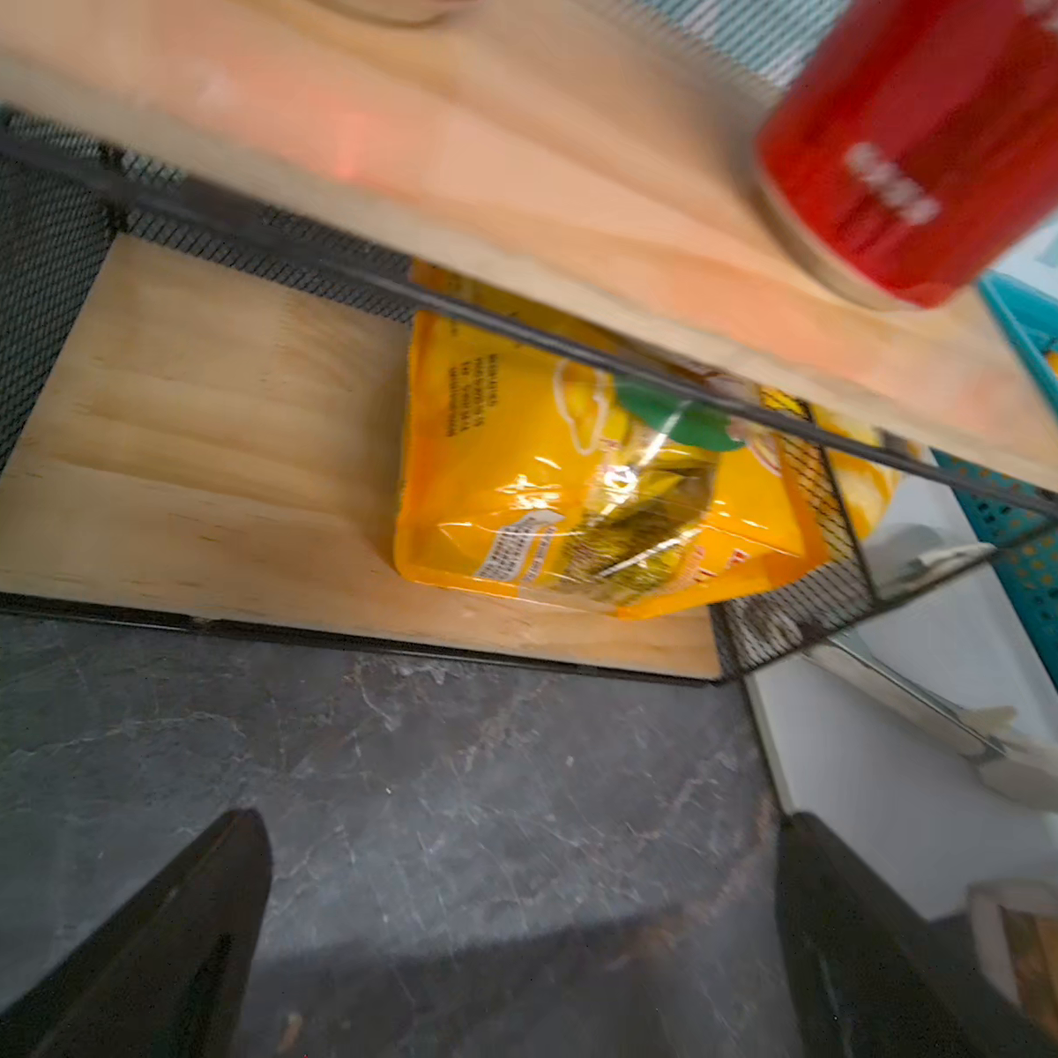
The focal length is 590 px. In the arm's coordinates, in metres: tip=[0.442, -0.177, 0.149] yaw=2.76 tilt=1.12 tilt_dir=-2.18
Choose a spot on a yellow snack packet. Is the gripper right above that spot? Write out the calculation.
Yellow snack packet: at (583, 486)
Going straight down, the gripper lands at: (347, 901)
Offset right in the picture ~ 0.052 m
Offset up in the picture ~ 0.117 m
Picture right, in the arm's axes = (cos(yaw), sin(yaw)) = (cos(2.76), sin(2.76)) = (-0.928, 0.372)
Picture up, in the arm's axes = (-sin(yaw), cos(yaw)) = (-0.372, -0.928)
Move = offset right * picture right + offset up * picture up = 0.052 * (-0.928, 0.372) + 0.117 * (-0.372, -0.928) = (-0.092, -0.089) m
Goal = tip + move = (0.442, -0.177) + (-0.092, -0.089) = (0.350, -0.266) m
Length of the move = sqrt((-0.092)**2 + (-0.089)**2) = 0.128 m
Lined up (within 0.02 m)? 0.128 >= 0.02, so no
